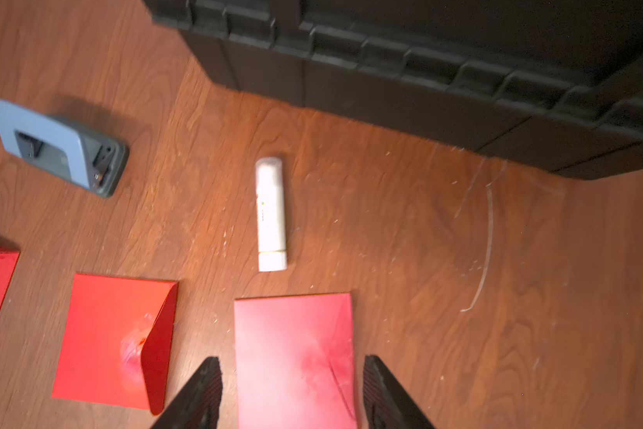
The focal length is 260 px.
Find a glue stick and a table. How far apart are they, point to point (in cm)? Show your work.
Glue stick: at (270, 213), depth ≈ 24.4 cm
Table: at (417, 237), depth ≈ 24.8 cm
Difference in the image plane ≈ 14.1 cm
Depth difference = 24.8 - 24.4 = 0.4 cm
Total distance = sqrt(difference in the image plane^2 + depth difference^2) = sqrt(14.1^2 + 0.4^2) = 14.1 cm
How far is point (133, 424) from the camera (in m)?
0.24
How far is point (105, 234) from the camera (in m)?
0.27
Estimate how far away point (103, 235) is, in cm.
26.8
